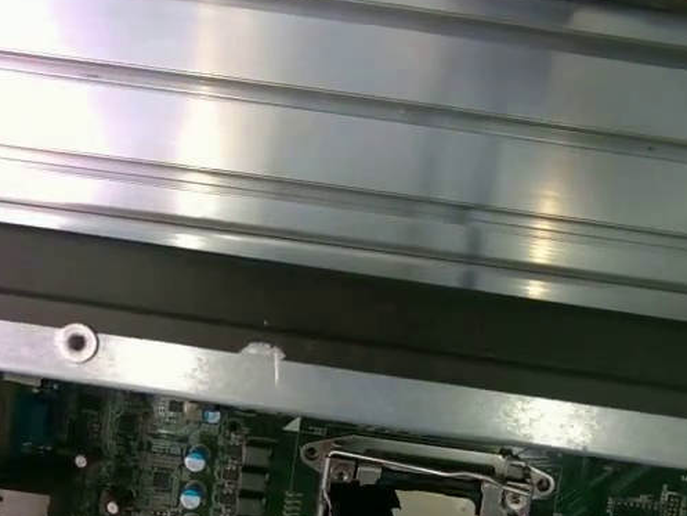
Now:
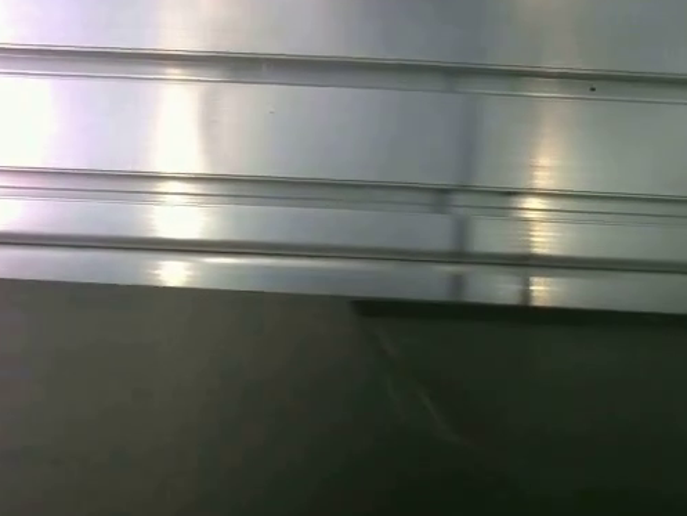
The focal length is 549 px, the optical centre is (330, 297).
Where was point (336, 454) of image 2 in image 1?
hidden
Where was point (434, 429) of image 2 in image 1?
hidden
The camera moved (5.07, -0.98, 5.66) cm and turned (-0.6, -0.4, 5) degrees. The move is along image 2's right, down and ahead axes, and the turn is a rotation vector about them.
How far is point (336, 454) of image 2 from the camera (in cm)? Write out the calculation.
Same point in image 1: hidden, so can't triangulate
Depth ~ 14.3 cm
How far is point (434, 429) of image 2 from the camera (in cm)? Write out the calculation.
Same point in image 1: hidden, so can't triangulate
Depth ~ 15.0 cm
